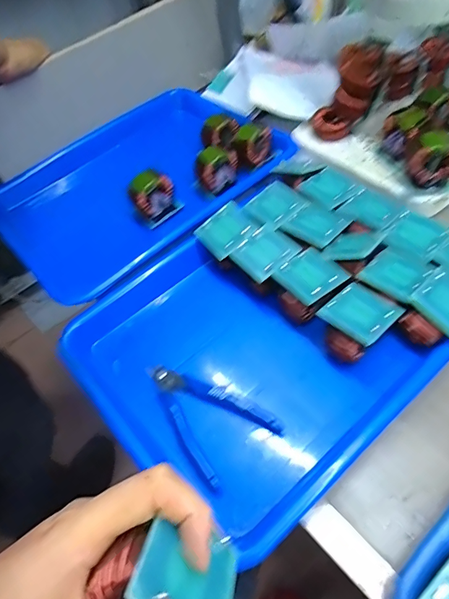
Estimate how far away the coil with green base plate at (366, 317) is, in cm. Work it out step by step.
Edges: (335, 356), (391, 300)
Physical span: about 6.5 cm
Apparent span = sqrt((391 - 335)^2 + (356 - 300)^2) = 79 px
Focal length: about 420 px
Depth = focal length * physical span / apparent span = 420 * 6.5 / 79 = 34.6 cm
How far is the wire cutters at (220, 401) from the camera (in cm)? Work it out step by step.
Edges: (151, 373), (282, 433)
Physical span: about 11.7 cm
Apparent span = sqrt((282 - 151)^2 + (433 - 373)^2) = 144 px
Depth = focal length * physical span / apparent span = 420 * 11.7 / 144 = 34.1 cm
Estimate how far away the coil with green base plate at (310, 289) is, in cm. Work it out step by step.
Edges: (286, 315), (337, 263)
Physical span: about 6.4 cm
Apparent span = sqrt((337 - 286)^2 + (315 - 263)^2) = 73 px
Depth = focal length * physical span / apparent span = 420 * 6.4 / 73 = 36.8 cm
